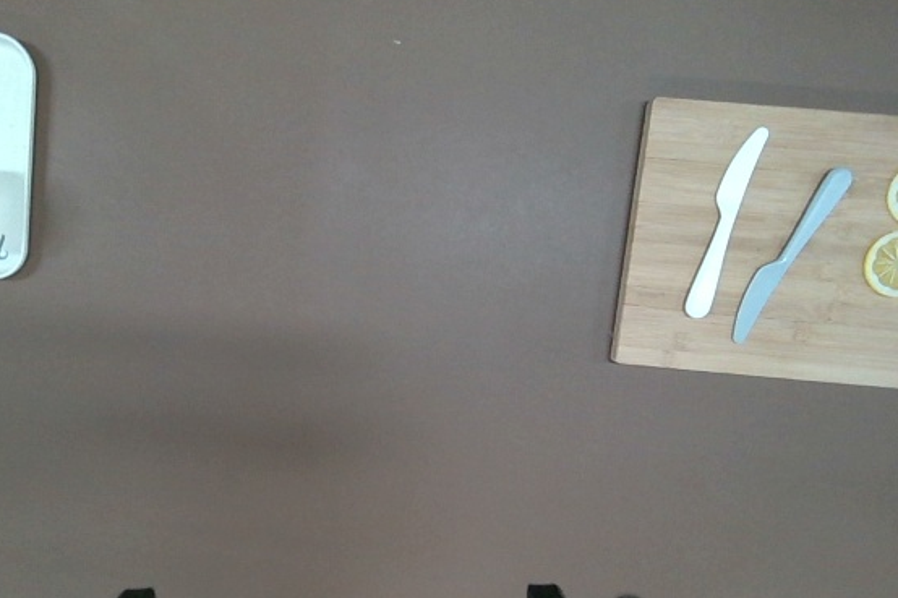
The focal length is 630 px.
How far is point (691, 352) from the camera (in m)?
0.583
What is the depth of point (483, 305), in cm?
59.5
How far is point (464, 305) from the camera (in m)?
0.595
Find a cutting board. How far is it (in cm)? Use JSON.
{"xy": [824, 328], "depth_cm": 57.8}
